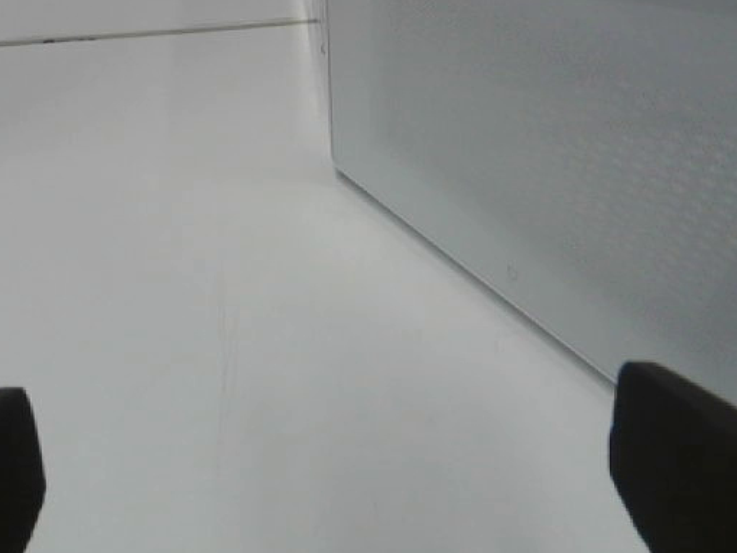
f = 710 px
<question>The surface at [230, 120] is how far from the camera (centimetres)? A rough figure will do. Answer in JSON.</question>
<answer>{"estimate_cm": 61}</answer>
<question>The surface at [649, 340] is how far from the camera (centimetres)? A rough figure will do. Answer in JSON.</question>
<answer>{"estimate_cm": 38}</answer>
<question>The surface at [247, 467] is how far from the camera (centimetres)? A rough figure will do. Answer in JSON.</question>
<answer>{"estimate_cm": 40}</answer>
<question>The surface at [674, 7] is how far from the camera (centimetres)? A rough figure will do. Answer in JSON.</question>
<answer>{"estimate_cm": 28}</answer>
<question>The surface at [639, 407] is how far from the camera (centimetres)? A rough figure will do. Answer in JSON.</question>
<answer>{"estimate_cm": 11}</answer>
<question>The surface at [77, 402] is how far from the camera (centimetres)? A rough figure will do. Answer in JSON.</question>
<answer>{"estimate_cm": 43}</answer>
